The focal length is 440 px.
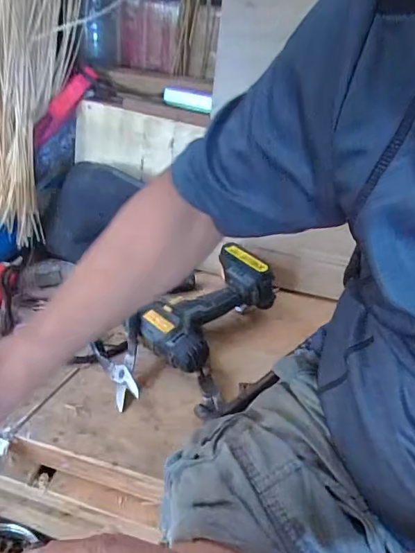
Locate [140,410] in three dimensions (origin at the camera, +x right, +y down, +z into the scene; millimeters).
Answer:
(-87, 174, 573)

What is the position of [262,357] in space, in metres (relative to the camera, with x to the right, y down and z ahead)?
(0.081, 0.120, 0.654)

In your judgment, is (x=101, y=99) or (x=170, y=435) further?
(x=101, y=99)

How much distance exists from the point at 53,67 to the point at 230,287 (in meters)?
0.464

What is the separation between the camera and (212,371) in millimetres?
619

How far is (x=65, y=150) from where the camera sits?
0.811 meters

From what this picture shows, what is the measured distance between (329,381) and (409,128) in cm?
22.9

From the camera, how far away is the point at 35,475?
578 millimetres

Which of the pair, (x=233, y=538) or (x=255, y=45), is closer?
(x=233, y=538)

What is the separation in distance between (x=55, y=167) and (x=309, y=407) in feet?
2.147

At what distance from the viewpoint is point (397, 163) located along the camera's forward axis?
0.210 m

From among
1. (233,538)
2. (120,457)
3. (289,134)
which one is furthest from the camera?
(120,457)

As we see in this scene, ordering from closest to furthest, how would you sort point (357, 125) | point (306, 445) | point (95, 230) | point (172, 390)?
point (357, 125), point (306, 445), point (172, 390), point (95, 230)

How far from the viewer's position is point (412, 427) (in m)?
0.286

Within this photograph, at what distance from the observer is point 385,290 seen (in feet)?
0.789

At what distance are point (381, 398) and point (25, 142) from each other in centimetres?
70.2

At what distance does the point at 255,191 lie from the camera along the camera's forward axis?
0.302 metres

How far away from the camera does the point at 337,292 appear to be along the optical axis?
74.6 centimetres

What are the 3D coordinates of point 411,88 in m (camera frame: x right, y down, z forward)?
(0.090, -0.083, 0.195)

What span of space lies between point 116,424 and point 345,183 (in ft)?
1.457

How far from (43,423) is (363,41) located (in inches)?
21.01

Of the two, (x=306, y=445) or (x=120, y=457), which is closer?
(x=306, y=445)

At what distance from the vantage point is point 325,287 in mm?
739
